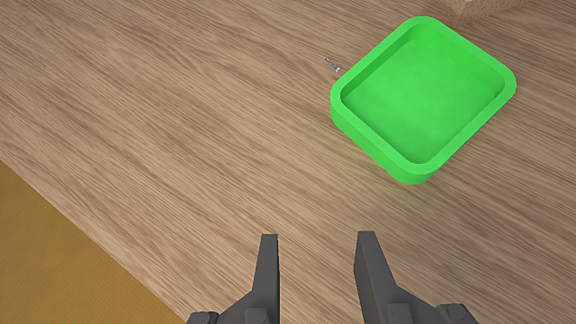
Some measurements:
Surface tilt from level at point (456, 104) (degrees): 0
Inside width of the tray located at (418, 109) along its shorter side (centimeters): 9
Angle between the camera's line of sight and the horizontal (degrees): 69
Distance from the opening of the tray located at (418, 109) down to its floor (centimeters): 2
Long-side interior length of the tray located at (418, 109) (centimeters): 11
